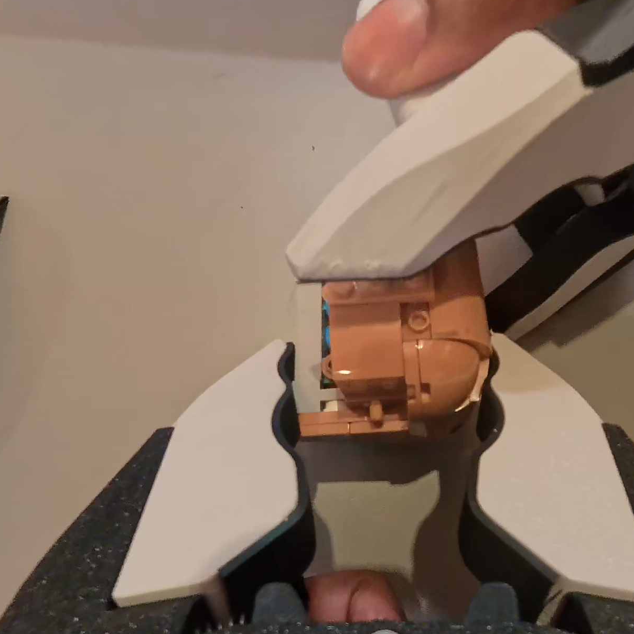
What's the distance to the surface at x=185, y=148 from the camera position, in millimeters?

~218 mm.

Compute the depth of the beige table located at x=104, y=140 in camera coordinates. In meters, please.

~0.22 m.

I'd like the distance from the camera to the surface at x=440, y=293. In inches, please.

~4 in.

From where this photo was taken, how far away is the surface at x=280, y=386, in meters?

~0.10 m.

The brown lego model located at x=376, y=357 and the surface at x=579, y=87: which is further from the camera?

The brown lego model located at x=376, y=357.

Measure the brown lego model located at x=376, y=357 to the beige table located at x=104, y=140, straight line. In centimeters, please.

~19 cm.

